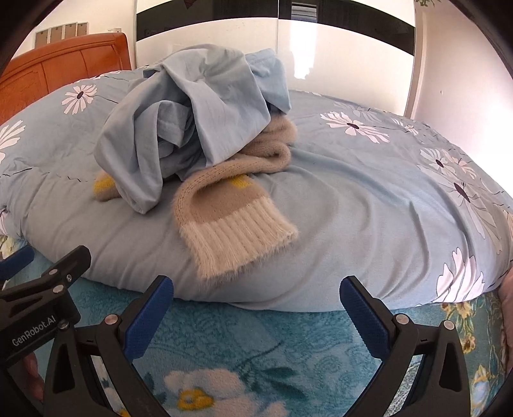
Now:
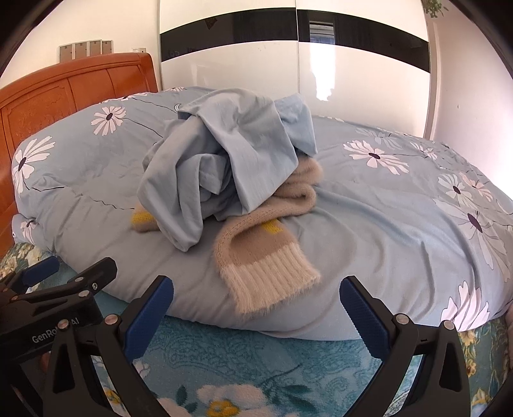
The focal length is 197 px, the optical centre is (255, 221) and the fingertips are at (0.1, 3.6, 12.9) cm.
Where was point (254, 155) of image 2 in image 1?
[220, 104]
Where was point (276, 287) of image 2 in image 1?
[245, 245]
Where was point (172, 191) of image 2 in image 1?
[129, 144]
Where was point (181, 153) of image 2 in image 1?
[140, 102]
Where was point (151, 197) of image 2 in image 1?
[107, 153]
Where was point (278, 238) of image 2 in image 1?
[247, 192]
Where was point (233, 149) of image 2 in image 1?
[196, 95]
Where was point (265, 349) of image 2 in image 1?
[239, 325]
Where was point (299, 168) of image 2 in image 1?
[271, 125]
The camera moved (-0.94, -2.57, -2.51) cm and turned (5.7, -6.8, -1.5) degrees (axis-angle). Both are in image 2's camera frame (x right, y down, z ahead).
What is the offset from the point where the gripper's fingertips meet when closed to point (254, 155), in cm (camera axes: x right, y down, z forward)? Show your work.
In image 1: (220, 104)
Lens distortion: too large to triangulate
Depth ≈ 20.2 cm
Right of the camera ≈ -0.2 cm
Down from the camera ≈ -7.0 cm
Offset = (right, down, depth) - fingertips = (-0.2, -7.0, 20.2) - (0.1, 3.6, 12.9) = (-0.3, -10.6, 7.3) cm
Would closing now pinch that exact spot? no
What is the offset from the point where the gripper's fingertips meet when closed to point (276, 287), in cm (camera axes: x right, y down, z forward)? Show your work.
In image 1: (245, 245)
Lens distortion: too large to triangulate
Depth ≈ 16.2 cm
Right of the camera ≈ 1.8 cm
Down from the camera ≈ 5.7 cm
Offset = (right, down, depth) - fingertips = (1.8, 5.7, 16.2) - (0.1, 3.6, 12.9) = (1.7, 2.1, 3.3) cm
Would closing now pinch that exact spot? no
